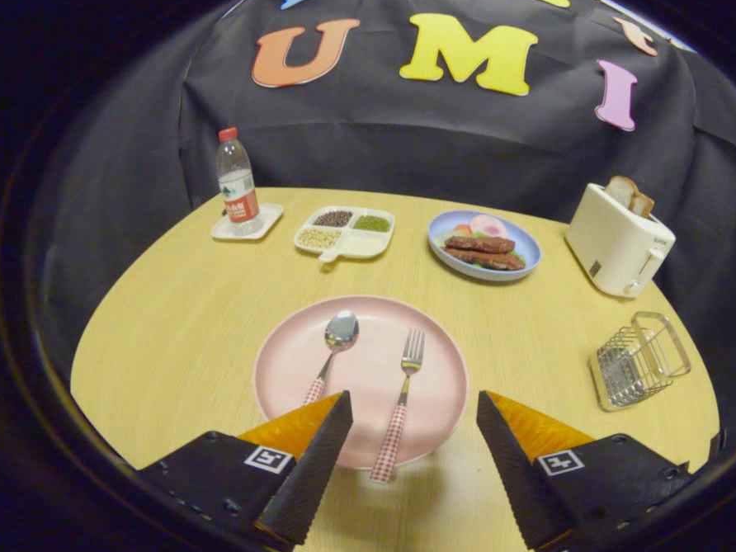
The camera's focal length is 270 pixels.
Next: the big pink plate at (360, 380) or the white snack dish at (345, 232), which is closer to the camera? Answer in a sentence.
Of the big pink plate at (360, 380) and the white snack dish at (345, 232), the lower depth value goes to the big pink plate.

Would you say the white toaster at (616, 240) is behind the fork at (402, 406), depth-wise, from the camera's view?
Yes

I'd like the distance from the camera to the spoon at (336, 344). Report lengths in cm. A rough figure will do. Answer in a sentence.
The spoon at (336, 344) has a depth from the camera of 28 cm.

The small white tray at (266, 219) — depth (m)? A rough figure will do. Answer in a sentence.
The small white tray at (266, 219) sits 0.51 m from the camera.

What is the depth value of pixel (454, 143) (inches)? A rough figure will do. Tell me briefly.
The camera sees pixel (454, 143) at a depth of 24 in.

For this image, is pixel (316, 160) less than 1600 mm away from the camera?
Yes

